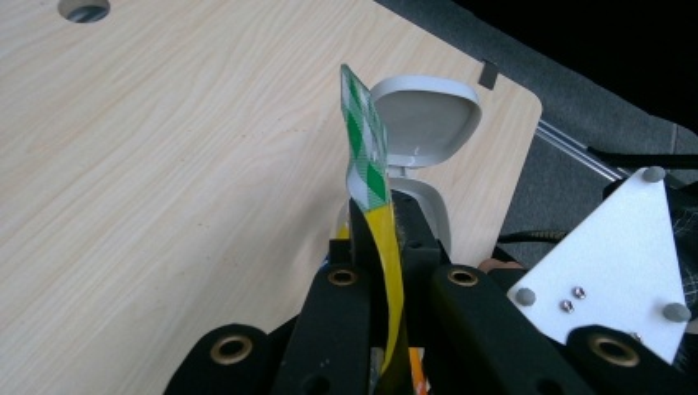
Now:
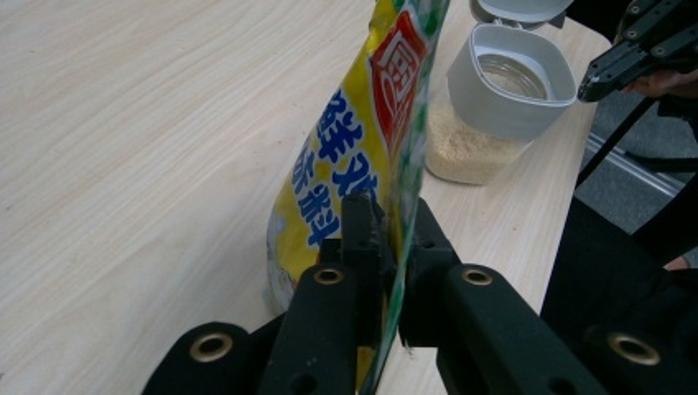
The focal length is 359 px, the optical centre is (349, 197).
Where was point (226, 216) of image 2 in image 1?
[124, 367]
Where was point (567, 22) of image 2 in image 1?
[499, 80]
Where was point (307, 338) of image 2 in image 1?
on the gripper
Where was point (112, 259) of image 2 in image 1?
out of view
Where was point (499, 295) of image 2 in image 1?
on the gripper
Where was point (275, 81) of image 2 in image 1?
[182, 195]
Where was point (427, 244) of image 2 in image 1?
on the gripper
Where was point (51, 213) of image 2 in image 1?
out of view
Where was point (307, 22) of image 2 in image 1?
[219, 113]
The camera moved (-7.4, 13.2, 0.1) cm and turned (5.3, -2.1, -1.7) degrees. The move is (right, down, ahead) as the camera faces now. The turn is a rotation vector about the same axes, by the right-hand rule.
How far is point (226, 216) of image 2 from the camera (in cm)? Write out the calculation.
Match in image 1: (124, 367)
Lens distortion: small
With the camera's turn undone = (124, 367) rotated by (-5.3, 2.1, 1.7) degrees = (126, 398)
Parallax in y = 398 − 216 = 182 px
Pixels from centre = 398 − 197 = 201 px
Depth = (focal length × move down − pixels from centre × move ahead) / parallax = (359 × 13.2 − 201 × 0.1) / 182 = (4738.8 − 20.1) / 182 = 4718.7 / 182 = 25.9 cm
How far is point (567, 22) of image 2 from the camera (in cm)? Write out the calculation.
Match in image 1: (499, 80)
Lens distortion: small
With the camera's turn undone = (499, 80) rotated by (-5.3, 2.1, 1.7) degrees = (514, 119)
Parallax in y = 119 − 22 = 97 px
Pixels from centre = 119 − 197 = -78 px
Depth = (focal length × move down − pixels from centre × move ahead) / parallax = (359 × 13.2 − (-78) × 0.1) / 97 = (4738.8 − (-7.8)) / 97 = 4746.6 / 97 = 48.9 cm
